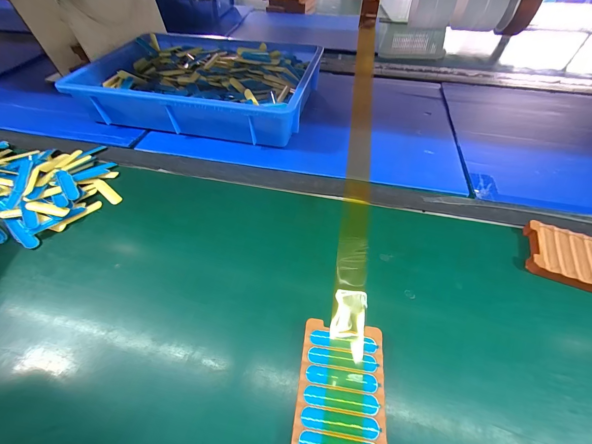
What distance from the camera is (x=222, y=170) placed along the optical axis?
434 mm

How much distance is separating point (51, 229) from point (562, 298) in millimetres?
631

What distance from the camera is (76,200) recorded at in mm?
380

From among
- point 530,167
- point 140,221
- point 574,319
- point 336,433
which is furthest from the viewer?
point 530,167

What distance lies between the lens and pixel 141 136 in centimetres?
50.5

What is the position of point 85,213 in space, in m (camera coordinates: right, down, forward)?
(-0.300, -0.012, 0.379)

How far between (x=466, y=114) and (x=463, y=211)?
0.282m

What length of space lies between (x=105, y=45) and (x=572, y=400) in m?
0.947

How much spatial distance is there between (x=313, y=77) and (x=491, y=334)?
0.538 meters

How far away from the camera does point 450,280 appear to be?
310 mm

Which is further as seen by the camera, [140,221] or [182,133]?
[182,133]

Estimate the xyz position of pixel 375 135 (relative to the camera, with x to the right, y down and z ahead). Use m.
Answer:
(0.146, -0.159, 0.486)

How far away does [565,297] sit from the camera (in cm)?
29.0

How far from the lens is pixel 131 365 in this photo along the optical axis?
0.842 feet

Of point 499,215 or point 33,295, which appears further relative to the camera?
point 499,215

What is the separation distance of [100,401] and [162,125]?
1.469ft

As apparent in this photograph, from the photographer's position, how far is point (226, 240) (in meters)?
0.357

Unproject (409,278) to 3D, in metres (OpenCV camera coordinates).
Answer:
(0.133, 0.067, 0.314)

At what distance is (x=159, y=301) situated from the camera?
0.999 feet

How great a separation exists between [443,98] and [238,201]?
50.9cm

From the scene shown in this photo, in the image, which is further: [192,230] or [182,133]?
[182,133]

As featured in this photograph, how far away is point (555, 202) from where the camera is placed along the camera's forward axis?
0.379 metres

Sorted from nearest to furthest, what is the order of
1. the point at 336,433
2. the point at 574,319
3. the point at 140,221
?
the point at 336,433
the point at 574,319
the point at 140,221
